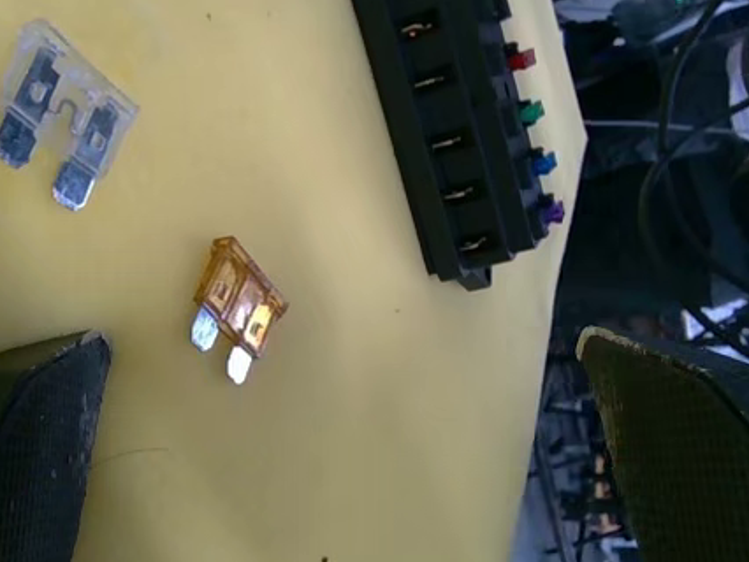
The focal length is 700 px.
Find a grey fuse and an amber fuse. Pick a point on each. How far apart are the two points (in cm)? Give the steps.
Grey fuse: at (65, 115), depth ≈ 9.6 cm
Amber fuse: at (238, 301), depth ≈ 12.0 cm
Offset in the image plane ≈ 3.4 cm
Depth offset = 12.0 − 9.6 = 2.4 cm
Straight-line distance = √(offset in the image plane² + depth offset²) = √(3.4² + 2.4²) = 4.2 cm
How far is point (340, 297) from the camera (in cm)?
15.3
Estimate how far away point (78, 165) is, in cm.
9.6
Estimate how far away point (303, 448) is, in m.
0.129
